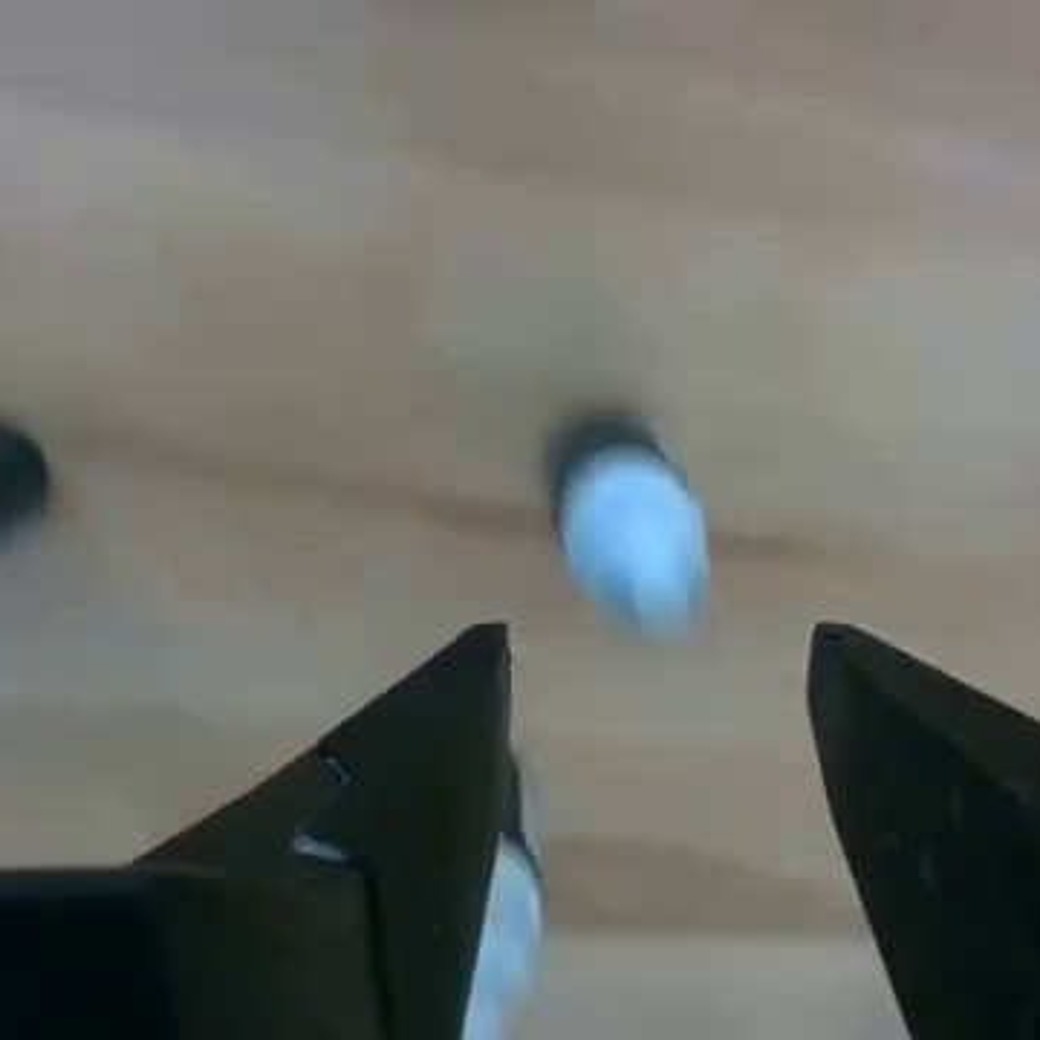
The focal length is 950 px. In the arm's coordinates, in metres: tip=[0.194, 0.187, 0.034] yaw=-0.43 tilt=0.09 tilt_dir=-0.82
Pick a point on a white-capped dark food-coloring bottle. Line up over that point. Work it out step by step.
White-capped dark food-coloring bottle: pixel (619, 527)
Going straight down, the gripper lands at: (673, 644)
Offset right in the image ≈ -0.006 m
Offset up in the image ≈ 0.014 m
Image right, in the arm's axes = (cos(yaw), sin(yaw)) = (cos(-0.43), sin(-0.43)) = (0.909, -0.417)
Image up, in the arm's axes = (-sin(yaw), cos(yaw)) = (0.417, 0.909)
Move = offset right × image right + offset up × image up = -0.006 × (0.909, -0.417) + 0.014 × (0.417, 0.909) = (0.000, 0.015) m
New position = tip + move = (0.194, 0.187) + (0.000, 0.015) = (0.194, 0.202) m
Distance to move = √(0.000² + 0.015²) = 0.015 m
Lined up already (within 0.02 m)? 0.015 < 0.02, so yes
